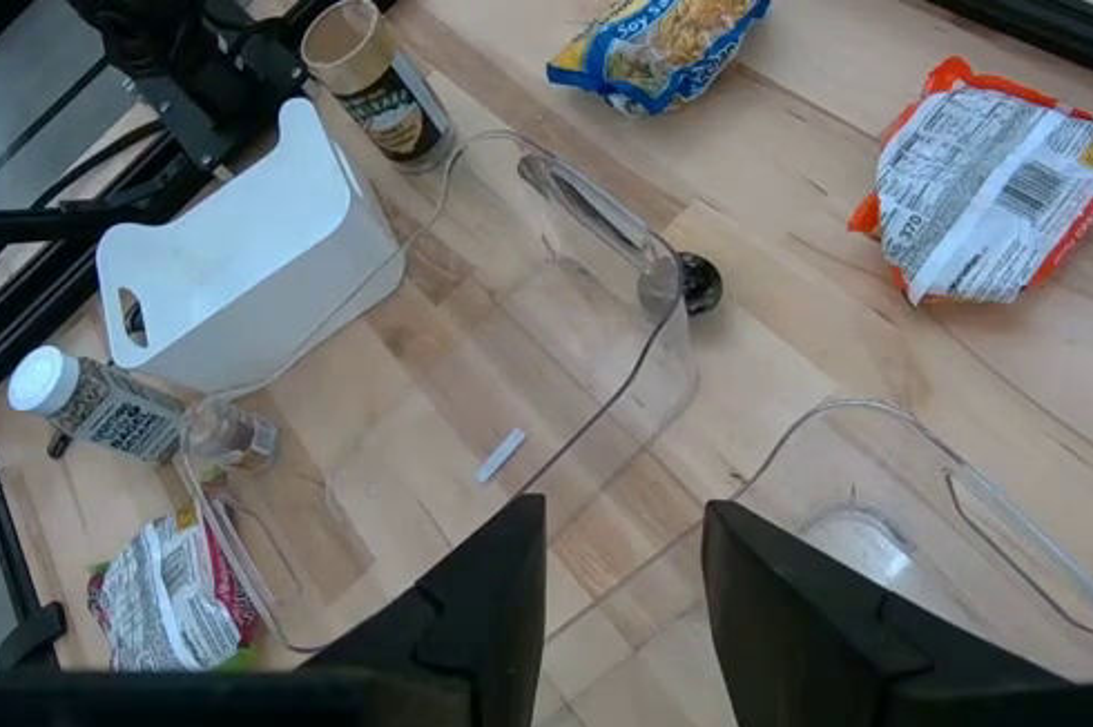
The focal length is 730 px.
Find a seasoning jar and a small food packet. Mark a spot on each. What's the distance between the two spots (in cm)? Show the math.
Seasoning jar: pixel (101, 409), depth ≈ 47.7 cm
Small food packet: pixel (1002, 168), depth ≈ 35.8 cm
Gap in the image plane ≈ 54.0 cm
Depth gap = 47.7 - 35.8 = 11.9 cm
Distance = √(gap in the image plane² + depth gap²) = √(54.0² + 11.9²) = 55.3 cm
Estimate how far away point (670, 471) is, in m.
0.402
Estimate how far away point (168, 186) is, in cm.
62.9
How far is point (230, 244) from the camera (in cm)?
56.8
